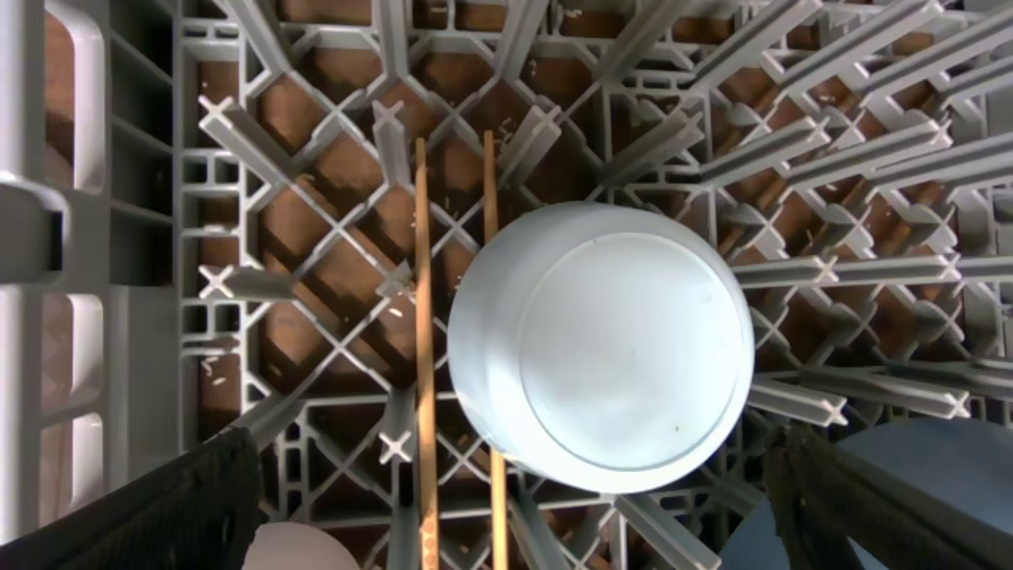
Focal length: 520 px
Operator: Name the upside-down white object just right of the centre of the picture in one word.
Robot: Bowl
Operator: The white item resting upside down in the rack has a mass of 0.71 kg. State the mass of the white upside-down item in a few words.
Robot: 0.71 kg
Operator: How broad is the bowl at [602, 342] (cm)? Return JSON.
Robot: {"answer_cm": 11.3}
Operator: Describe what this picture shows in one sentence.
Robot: An upside-down white bowl and two wooden sticks rest in a grey plastic dish rack, with parts of other rounded items visible at the bottom edge.
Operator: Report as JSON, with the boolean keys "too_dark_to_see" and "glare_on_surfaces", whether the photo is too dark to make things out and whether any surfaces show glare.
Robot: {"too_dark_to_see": false, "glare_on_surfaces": true}
